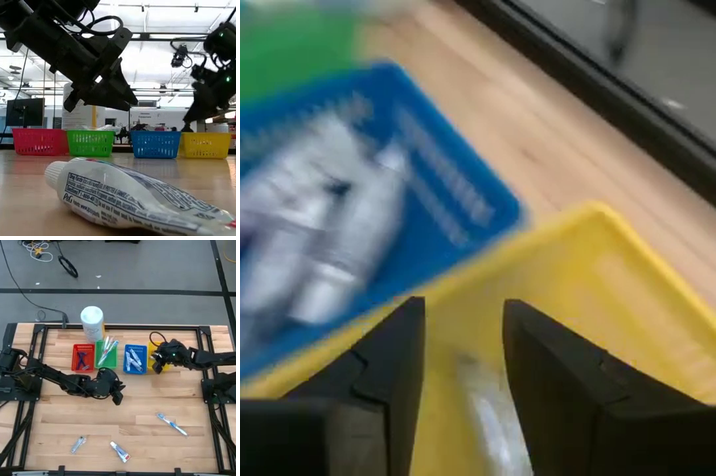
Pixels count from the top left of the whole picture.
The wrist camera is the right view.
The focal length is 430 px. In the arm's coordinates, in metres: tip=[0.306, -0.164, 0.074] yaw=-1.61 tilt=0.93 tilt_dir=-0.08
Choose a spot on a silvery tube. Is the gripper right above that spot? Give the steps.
Silvery tube: at (490, 405)
Spot straight below the gripper: (448, 393)
Error right in the image ~ 0.015 m
Error up in the image ~ -0.007 m
Image right, in the arm's axes = (cos(yaw), sin(yaw)) = (cos(-1.61), sin(-1.61)) = (-0.039, -0.999)
Image up, in the arm's axes = (-sin(yaw), cos(yaw)) = (0.999, -0.039)
Move = error right * image right + error up * image up = 0.015 * (-0.039, -0.999) + (-0.007) * (0.999, -0.039) = (-0.008, -0.015) m
Target = tip + move = (0.306, -0.164) + (-0.008, -0.015) = (0.298, -0.179) m
Length of the move = sqrt((-0.008)**2 + (-0.015)**2) = 0.017 m
Lined up (within 0.02 m)? 0.017 < 0.02, so yes
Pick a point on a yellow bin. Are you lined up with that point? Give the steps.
Yellow bin: at (648, 305)
Spot straight below the gripper: (448, 393)
Error right in the image ~ 0.074 m
Error up in the image ~ 0.025 m
Image right, in the arm's axes = (cos(yaw), sin(yaw)) = (cos(-1.61), sin(-1.61)) = (-0.039, -0.999)
Image up, in the arm's axes = (-sin(yaw), cos(yaw)) = (0.999, -0.039)
Move = error right * image right + error up * image up = 0.074 * (-0.039, -0.999) + 0.025 * (0.999, -0.039) = (0.022, -0.075) m
Target = tip + move = (0.306, -0.164) + (0.022, -0.075) = (0.328, -0.239) m
Length of the move = sqrt(0.022**2 + (-0.075)**2) = 0.078 m
Lined up (within 0.02 m)? 0.078 >= 0.02, so no
